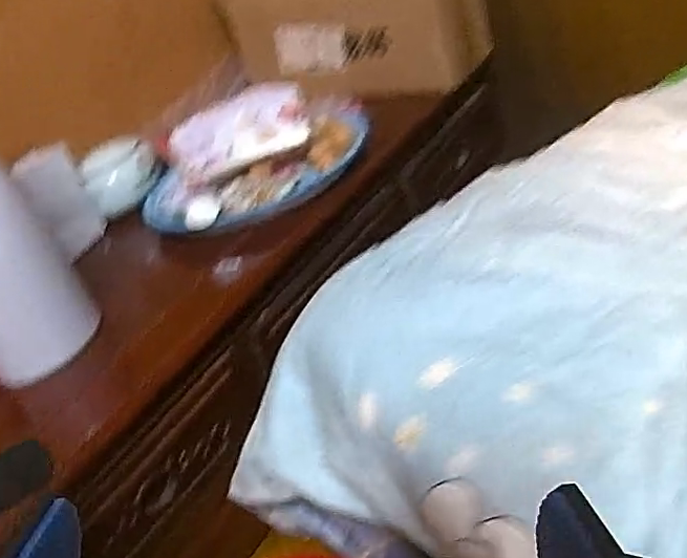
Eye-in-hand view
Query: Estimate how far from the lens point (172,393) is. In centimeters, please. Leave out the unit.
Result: 59
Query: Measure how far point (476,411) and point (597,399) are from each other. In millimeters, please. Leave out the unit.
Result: 57
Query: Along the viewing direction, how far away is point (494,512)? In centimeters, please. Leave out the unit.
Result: 25
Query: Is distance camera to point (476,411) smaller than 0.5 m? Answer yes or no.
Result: yes
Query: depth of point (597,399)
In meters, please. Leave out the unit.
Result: 0.27
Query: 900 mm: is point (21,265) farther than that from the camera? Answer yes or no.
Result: no
